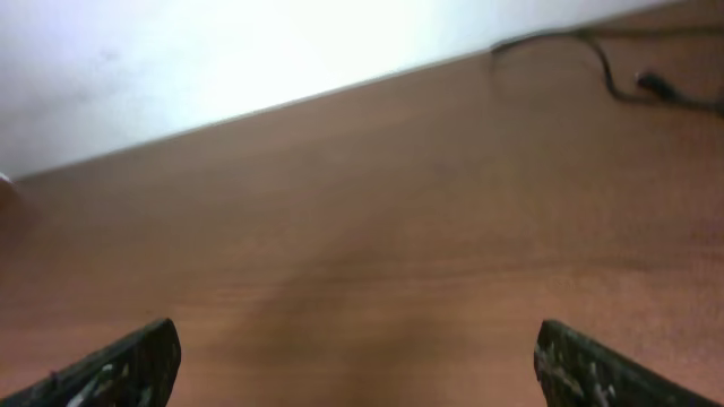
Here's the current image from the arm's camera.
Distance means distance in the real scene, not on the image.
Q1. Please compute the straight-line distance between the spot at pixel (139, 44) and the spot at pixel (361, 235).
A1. Straight line: 54.9 cm.

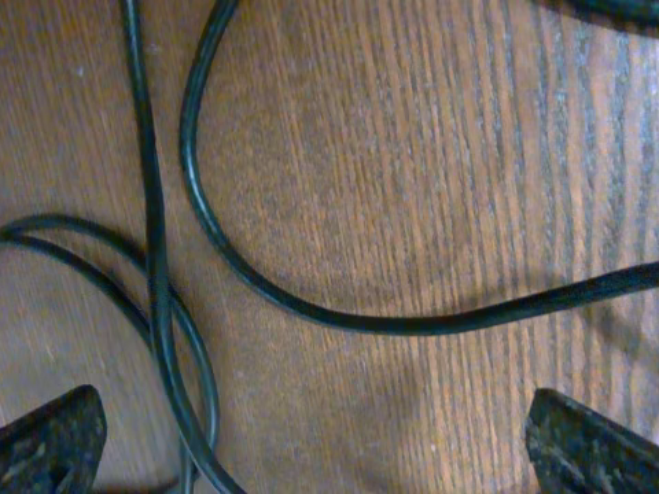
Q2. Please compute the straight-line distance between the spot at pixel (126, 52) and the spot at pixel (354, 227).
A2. Straight line: 10.1 cm.

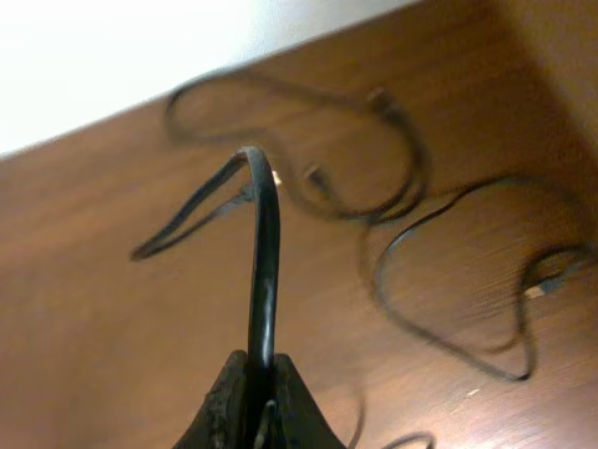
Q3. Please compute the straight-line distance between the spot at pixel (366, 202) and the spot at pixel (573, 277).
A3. Straight line: 25.3 cm.

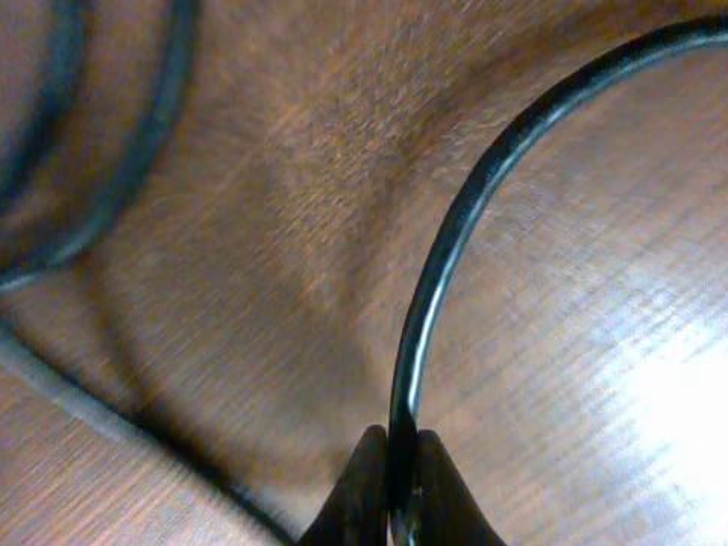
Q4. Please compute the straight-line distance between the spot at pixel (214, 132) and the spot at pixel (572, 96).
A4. Straight line: 7.0 cm.

